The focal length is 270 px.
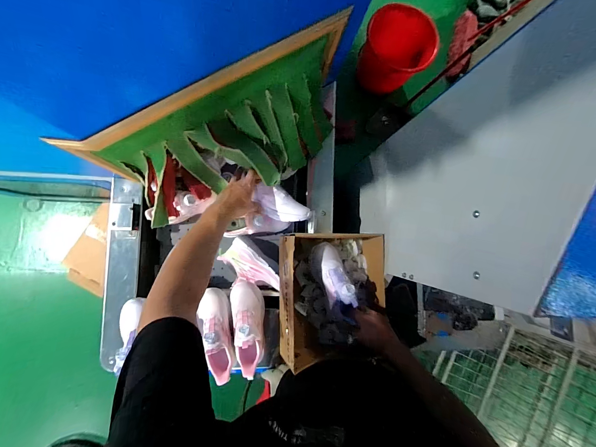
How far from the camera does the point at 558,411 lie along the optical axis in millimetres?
1003

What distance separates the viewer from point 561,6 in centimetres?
28.6

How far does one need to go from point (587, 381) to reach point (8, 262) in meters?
2.563

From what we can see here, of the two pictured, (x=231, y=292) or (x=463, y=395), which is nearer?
(x=231, y=292)

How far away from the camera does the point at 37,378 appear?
155.4cm

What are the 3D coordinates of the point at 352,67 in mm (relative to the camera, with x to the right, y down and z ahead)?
(320, -913, 1583)

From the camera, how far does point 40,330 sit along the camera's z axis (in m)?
1.521

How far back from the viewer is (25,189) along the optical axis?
1296 mm

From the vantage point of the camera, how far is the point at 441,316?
22.91 inches

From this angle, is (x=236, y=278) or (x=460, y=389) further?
(x=460, y=389)

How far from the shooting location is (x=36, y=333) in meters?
1.511

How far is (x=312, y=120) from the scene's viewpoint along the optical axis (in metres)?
0.706

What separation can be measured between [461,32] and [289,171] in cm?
164.7

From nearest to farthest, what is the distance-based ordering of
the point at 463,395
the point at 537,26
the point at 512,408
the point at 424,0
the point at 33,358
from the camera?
the point at 537,26 → the point at 512,408 → the point at 463,395 → the point at 33,358 → the point at 424,0

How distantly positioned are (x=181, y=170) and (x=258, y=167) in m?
0.184

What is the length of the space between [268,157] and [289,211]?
0.472ft

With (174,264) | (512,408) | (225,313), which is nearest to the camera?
(174,264)

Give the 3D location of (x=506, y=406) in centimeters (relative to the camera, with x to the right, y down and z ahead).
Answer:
(95.0, 83.3, 122.8)

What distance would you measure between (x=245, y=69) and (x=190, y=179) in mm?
282

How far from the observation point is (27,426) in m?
1.517

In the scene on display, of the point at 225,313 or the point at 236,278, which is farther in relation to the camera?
the point at 236,278

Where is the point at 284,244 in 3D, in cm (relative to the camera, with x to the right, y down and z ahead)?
(-3.4, 5.3, 66.9)

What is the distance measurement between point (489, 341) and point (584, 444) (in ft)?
1.362
